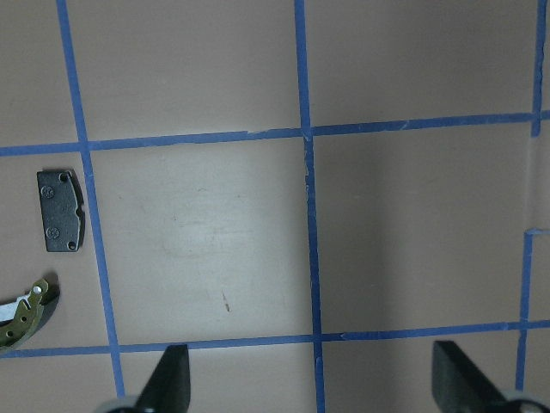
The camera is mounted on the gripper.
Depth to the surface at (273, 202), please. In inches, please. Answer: About 17.3 inches from the camera.
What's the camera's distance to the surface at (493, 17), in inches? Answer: I'd estimate 15.8 inches.
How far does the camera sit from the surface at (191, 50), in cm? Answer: The depth is 41.1 centimeters.
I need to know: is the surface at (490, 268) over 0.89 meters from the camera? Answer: No
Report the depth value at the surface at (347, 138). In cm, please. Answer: It's 42.6 centimeters away.
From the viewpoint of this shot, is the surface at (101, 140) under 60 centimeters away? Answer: Yes
